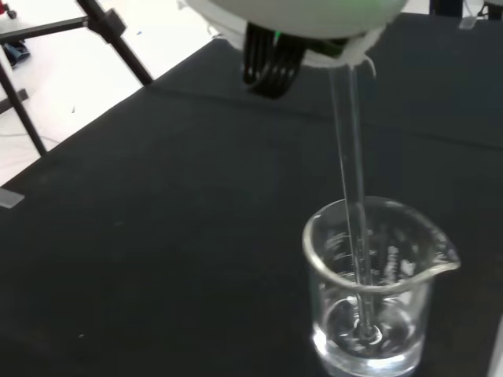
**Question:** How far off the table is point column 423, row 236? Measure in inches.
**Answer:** 3.5 inches.

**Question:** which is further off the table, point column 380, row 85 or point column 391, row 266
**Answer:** Point column 391, row 266.

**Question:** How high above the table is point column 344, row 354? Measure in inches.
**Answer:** 1.3 inches.

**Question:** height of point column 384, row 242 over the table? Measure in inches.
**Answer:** 2.7 inches.

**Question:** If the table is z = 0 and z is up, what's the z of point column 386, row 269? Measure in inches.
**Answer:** 1.8 inches.

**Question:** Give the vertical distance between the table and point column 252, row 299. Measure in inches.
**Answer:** 0.0 inches.

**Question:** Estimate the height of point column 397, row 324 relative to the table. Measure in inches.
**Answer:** 2.2 inches.

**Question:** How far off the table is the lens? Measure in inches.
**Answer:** 10.9 inches.

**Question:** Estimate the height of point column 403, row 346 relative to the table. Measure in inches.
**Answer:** 1.4 inches.

